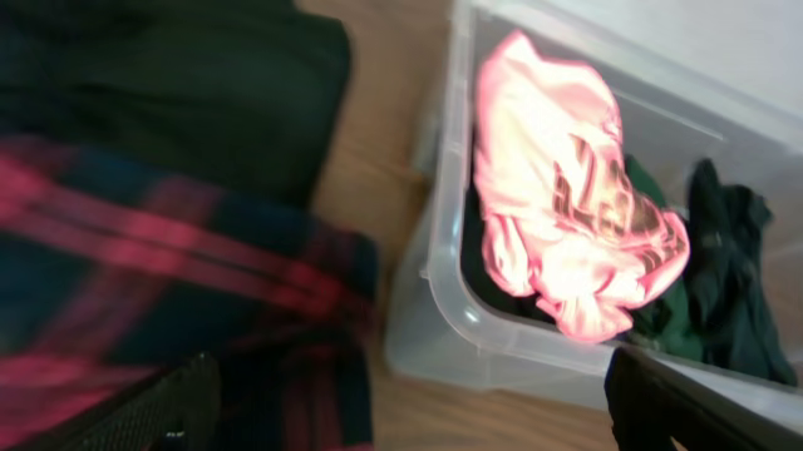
Would a leftward move of the gripper carry it away from the black garment at column 196, row 83?
A. Yes
B. No
Answer: B. No
Horizontal position check: is the container at column 720, row 133 right or left of the black garment at column 196, row 83 in the image?
A. left
B. right
Answer: B. right
In the photo, which way is toward the black garment at column 196, row 83 for the gripper, vertically speaking?
A. up
B. down
Answer: A. up
